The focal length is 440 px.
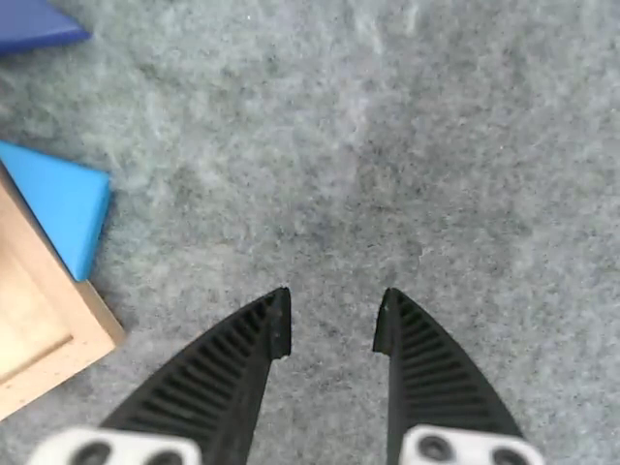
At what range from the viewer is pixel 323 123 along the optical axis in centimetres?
14.0

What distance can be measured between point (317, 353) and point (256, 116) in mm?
81

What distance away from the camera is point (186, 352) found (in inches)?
3.88

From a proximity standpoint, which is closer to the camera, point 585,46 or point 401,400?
point 401,400

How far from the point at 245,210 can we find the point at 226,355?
0.179 feet

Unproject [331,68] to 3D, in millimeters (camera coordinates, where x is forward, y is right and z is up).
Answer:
(138, 8, 50)

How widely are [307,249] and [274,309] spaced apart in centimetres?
3.2

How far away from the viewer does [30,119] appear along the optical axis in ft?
0.455

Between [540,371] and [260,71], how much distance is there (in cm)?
13.8

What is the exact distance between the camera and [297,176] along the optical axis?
0.465 ft

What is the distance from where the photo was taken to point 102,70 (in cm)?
13.7

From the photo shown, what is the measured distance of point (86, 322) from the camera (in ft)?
0.455

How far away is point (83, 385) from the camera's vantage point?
14.9 cm

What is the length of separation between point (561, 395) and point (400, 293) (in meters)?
0.080

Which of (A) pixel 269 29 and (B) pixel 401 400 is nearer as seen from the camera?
(B) pixel 401 400

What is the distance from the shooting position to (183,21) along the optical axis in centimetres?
13.6

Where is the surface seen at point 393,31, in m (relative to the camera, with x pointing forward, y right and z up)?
(0.137, 0.027, 0.061)

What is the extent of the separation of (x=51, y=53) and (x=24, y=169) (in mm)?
37

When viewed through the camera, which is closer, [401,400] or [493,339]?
[401,400]

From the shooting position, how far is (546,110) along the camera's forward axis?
14.2 centimetres

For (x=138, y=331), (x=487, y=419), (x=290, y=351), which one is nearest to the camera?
(x=487, y=419)

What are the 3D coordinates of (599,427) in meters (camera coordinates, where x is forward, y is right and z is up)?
(0.156, 0.104, -0.071)

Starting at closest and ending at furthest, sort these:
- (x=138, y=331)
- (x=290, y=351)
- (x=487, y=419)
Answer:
1. (x=487, y=419)
2. (x=290, y=351)
3. (x=138, y=331)
